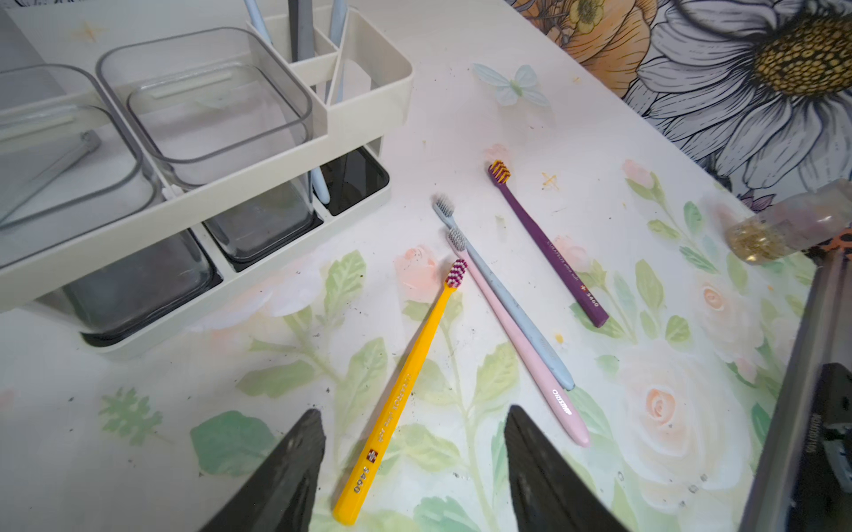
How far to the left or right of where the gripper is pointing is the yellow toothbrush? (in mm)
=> Left by 10 millimetres
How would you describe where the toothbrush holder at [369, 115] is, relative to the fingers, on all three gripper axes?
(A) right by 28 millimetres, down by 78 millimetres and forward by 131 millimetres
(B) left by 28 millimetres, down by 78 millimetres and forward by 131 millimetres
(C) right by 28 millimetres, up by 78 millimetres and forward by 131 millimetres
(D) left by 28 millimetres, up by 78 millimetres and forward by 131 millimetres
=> D
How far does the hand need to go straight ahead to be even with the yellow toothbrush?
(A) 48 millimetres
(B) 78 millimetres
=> B
